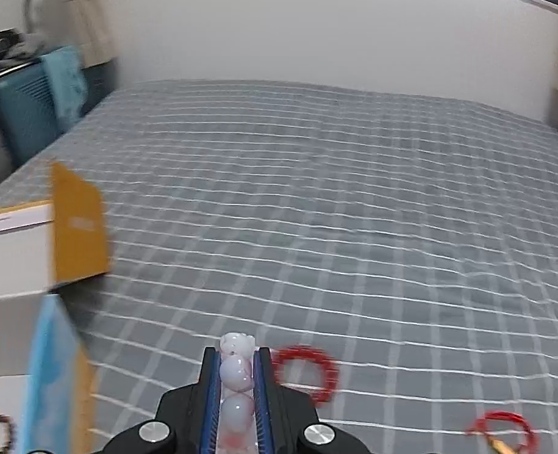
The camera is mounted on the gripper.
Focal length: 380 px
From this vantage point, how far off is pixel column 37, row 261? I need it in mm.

473

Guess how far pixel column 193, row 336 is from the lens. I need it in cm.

39.3

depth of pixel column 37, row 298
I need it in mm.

276

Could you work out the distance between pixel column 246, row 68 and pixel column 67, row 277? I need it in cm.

95.8

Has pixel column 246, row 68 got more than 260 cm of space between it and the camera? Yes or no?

no

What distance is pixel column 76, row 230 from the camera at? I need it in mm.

360

